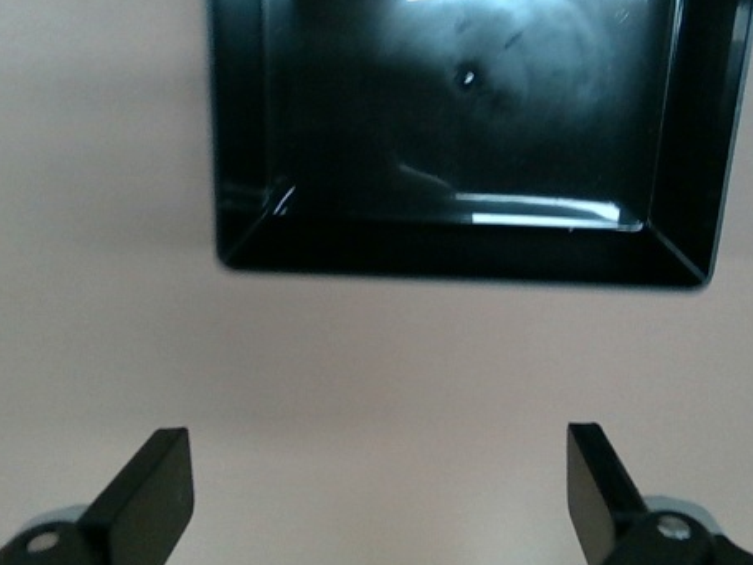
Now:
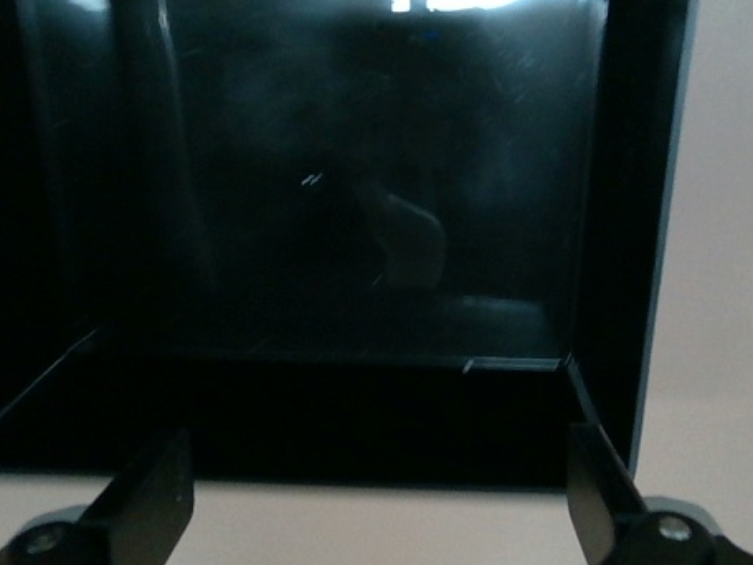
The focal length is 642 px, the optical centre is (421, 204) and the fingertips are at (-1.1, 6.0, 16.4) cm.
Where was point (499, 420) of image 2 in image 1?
[605, 254]
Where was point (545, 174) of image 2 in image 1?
[637, 78]
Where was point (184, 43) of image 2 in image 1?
out of view
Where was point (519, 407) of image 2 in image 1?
[618, 248]
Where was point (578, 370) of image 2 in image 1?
[659, 227]
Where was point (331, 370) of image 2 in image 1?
[468, 228]
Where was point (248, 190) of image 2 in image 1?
[416, 86]
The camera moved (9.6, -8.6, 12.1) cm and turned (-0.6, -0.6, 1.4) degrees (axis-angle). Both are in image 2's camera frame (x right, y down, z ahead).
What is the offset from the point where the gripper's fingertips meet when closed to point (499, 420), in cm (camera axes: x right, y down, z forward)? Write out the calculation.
Match in image 1: (605, 254)
Lens distortion: small
Without the rotation = (605, 254) rotated by (0.6, 0.6, -1.4) degrees = (613, 243)
Disparity in y = 243 - 420 = -177 px
Pixels from centre = 243 - 204 = 39 px
Depth = (focal length * move down - pixels from centre * move ahead) / disparity = (642 * (-8.6) - 39 * 12.1) / (-177) = (-5521.2 - 471.9) / (-177) = -5993.1 / (-177) = 33.9 cm
Right of the camera = (x - centre x) * depth / focal length = (499 - 421) * 33.9 / 642 = 4.1 cm
Down from the camera = (y - centre y) * depth / focal length = (420 - 204) * 33.9 / 642 = 11.4 cm
From the fingertips = (right, down, depth) - fingertips = (4.1, 11.4, 33.9) - (-1.1, 6.0, 16.4) = (5.2, 5.4, 17.5) cm
Would the fingertips close on that exact spot? no
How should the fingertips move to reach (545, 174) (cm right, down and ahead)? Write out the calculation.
Match in image 1: (637, 78)
Lens distortion: small
Without the rotation = (637, 78) rotated by (0.6, 0.6, -1.4) degrees = (642, 65)
Disparity in y = 65 - 174 = -109 px
Pixels from centre = 65 - 204 = -139 px
Depth = (focal length * move down - pixels from centre * move ahead) / disparity = (642 * (-8.6) - (-139) * 12.1) / (-109) = (-5521.2 - (-1681.9)) / (-109) = -3839.3 / (-109) = 35.2 cm
Right of the camera = (x - centre x) * depth / focal length = (545 - 421) * 35.2 / 642 = 6.8 cm
Down from the camera = (y - centre y) * depth / focal length = (174 - 204) * 35.2 / 642 = -1.6 cm
From the fingertips = (right, down, depth) - fingertips = (6.8, -1.6, 35.2) - (-1.1, 6.0, 16.4) = (7.9, -7.6, 18.8) cm
Would the fingertips close on that exact spot? no
